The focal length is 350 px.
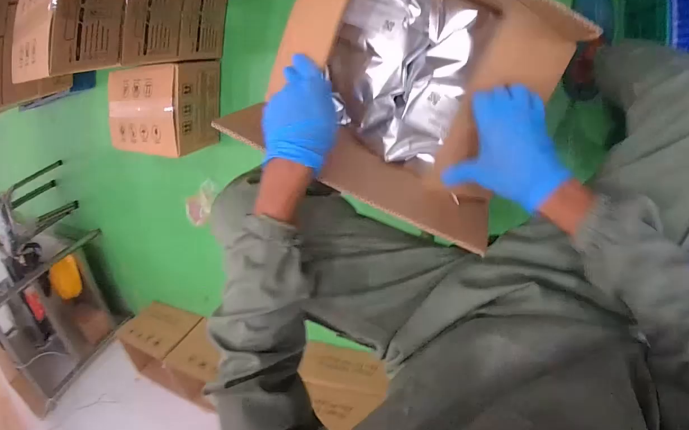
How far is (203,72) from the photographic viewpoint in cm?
82.3

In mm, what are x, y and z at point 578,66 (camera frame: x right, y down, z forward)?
(481, -320, 557)

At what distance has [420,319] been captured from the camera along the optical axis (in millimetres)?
400

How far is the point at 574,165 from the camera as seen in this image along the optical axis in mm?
633

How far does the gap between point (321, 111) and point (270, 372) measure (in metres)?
0.265

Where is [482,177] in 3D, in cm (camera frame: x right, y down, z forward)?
(14.2, -3.9, 33.4)

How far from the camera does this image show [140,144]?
852 mm

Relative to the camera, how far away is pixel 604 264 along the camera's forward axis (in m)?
0.239

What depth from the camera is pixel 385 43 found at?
41.6 centimetres

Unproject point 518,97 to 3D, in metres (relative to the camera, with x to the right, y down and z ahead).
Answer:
(0.175, -0.122, 0.309)

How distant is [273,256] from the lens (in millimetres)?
323

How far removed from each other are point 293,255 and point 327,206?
0.119m

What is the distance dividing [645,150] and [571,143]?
0.418 m

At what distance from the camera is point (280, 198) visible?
1.122 feet

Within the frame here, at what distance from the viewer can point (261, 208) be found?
1.130 ft
